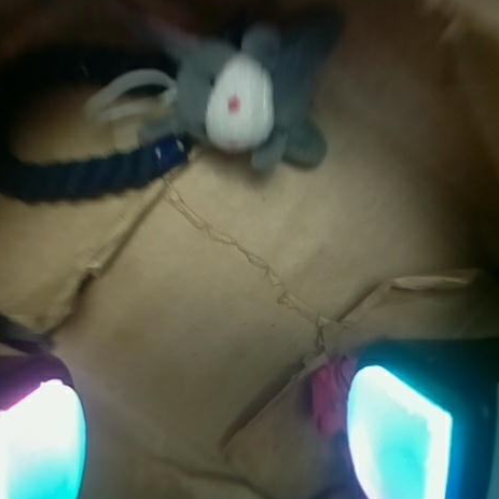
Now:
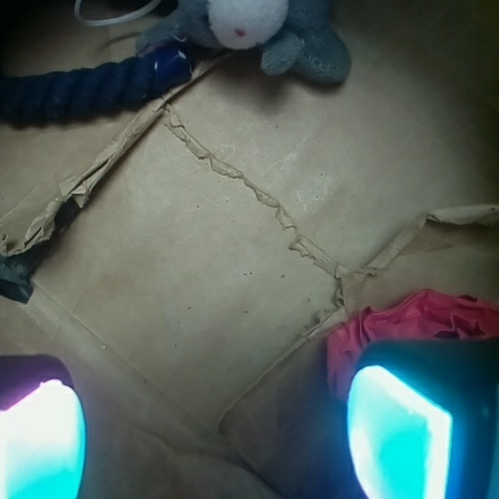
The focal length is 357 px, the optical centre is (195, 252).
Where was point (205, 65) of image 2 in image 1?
[199, 147]
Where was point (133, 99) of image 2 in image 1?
[138, 184]
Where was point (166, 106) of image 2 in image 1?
[166, 183]
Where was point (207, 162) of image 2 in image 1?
[204, 231]
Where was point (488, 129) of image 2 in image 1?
[445, 197]
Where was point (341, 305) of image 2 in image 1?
[322, 350]
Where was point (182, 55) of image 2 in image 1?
[180, 144]
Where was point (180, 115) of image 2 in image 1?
[179, 191]
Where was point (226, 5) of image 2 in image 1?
[222, 126]
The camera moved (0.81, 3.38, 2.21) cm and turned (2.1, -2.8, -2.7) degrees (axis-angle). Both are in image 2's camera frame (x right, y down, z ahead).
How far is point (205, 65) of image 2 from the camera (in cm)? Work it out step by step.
In image 1: (199, 147)
Lens distortion: small
Corrected for the turn = (199, 147) rotated by (-2.1, 2.8, 2.7) degrees = (221, 162)
Disparity in y = 162 − 65 = 97 px
Pixels from centre = 162 − 252 = -90 px
Depth = (focal length × move down − pixels from centre × move ahead) ÷ disparity = (357 × 3.38 − (-90) × 2.21) ÷ 97 = (1206.66 − (-198.9)) ÷ 97 = 1405.56 ÷ 97 = 14.5 cm
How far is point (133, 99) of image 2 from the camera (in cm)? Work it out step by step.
In image 1: (138, 184)
Lens distortion: small
Corrected for the turn = (138, 184) rotated by (-2.1, 2.8, 2.7) degrees = (159, 196)
Disparity in y = 196 − 99 = 97 px
Pixels from centre = 196 − 252 = -56 px
Depth = (focal length × move down − pixels from centre × move ahead) ÷ disparity = (357 × 3.38 − (-56) × 2.21) ÷ 97 = (1206.66 − (-123.76)) ÷ 97 = 1330.42 ÷ 97 = 13.7 cm
